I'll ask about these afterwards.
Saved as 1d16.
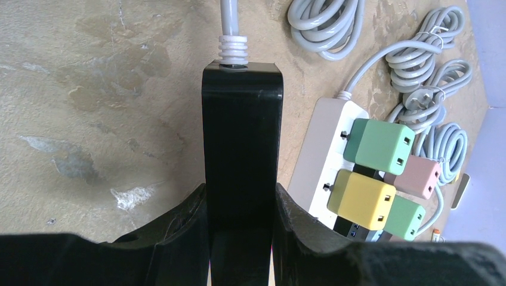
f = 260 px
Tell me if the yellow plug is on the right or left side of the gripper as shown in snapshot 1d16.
right

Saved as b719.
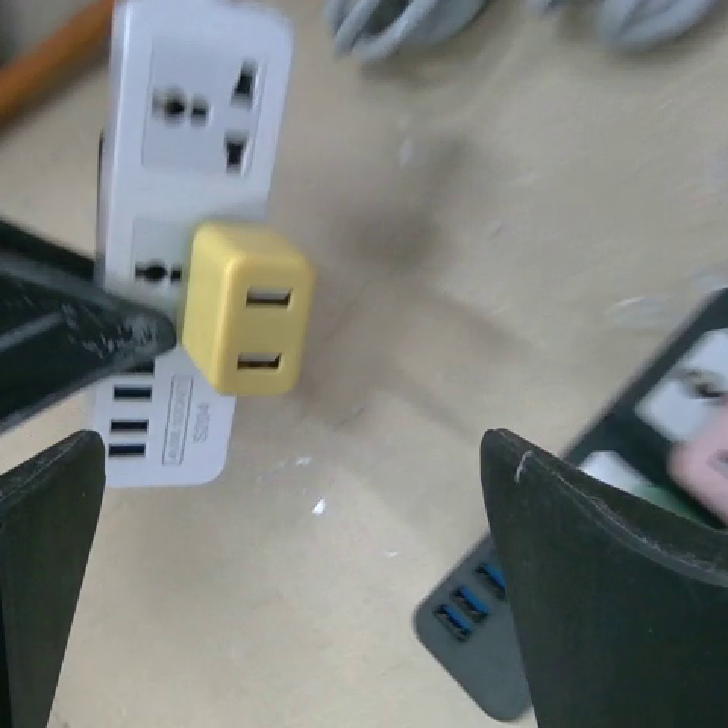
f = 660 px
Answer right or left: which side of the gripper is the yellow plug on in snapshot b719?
left

